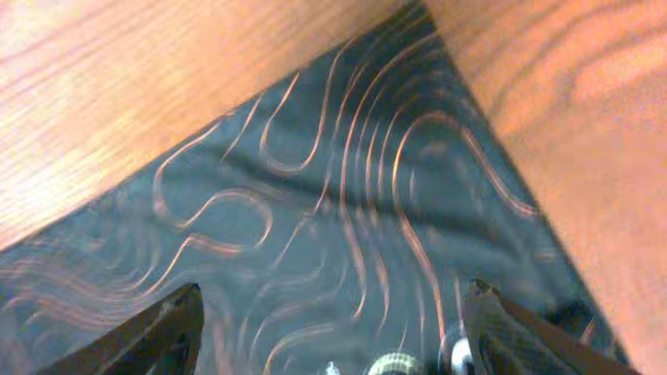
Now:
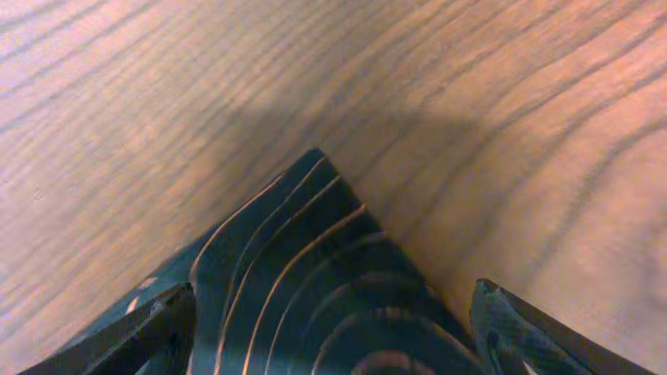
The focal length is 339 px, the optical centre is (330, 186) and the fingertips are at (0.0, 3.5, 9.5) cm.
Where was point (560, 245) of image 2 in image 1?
[530, 69]
